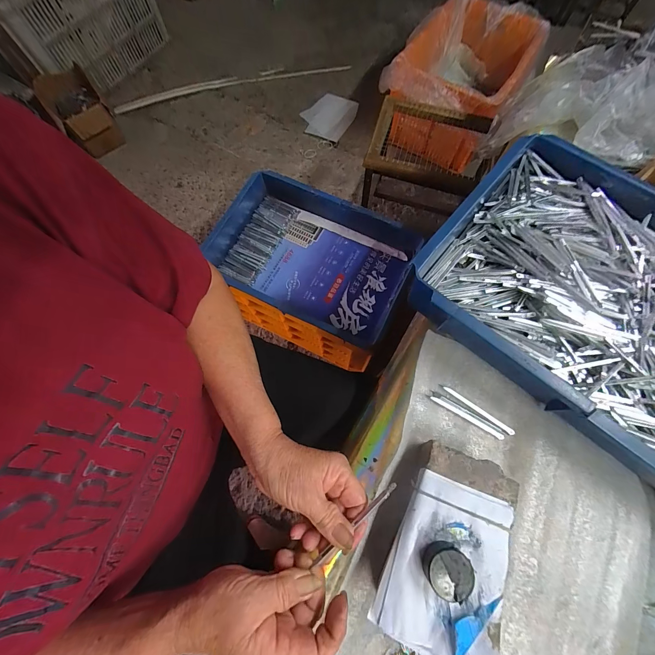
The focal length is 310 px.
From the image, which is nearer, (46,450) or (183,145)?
(46,450)

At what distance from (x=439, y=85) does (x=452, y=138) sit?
0.757 ft

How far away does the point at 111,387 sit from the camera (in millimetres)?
202

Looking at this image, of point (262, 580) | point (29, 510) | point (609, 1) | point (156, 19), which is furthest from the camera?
point (609, 1)

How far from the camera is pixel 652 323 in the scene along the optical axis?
0.331 metres

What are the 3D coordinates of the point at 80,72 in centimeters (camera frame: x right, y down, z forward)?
(-73.3, -75.5, 91.5)

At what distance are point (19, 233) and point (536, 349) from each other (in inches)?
17.33

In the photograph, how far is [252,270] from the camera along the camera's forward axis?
2.280 ft

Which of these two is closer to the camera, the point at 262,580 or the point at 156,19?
the point at 262,580

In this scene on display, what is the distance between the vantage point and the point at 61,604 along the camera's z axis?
192 millimetres

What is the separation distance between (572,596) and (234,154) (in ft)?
4.258

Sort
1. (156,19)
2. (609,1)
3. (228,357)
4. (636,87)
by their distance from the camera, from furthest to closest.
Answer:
1. (609,1)
2. (156,19)
3. (636,87)
4. (228,357)

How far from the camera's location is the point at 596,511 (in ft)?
1.012

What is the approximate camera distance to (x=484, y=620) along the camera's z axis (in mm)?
262

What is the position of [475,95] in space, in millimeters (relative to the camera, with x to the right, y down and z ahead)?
(395, -617, 823)

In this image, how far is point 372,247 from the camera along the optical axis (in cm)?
71.8

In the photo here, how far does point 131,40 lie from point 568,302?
1462 millimetres

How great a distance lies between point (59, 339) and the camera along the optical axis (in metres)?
0.170

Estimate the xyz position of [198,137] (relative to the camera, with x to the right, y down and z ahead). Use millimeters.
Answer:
(-450, -663, 1076)

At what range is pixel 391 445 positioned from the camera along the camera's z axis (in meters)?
0.351

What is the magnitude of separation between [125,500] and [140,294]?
0.153m

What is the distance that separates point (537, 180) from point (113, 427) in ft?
1.693

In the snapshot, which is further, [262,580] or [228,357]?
[228,357]
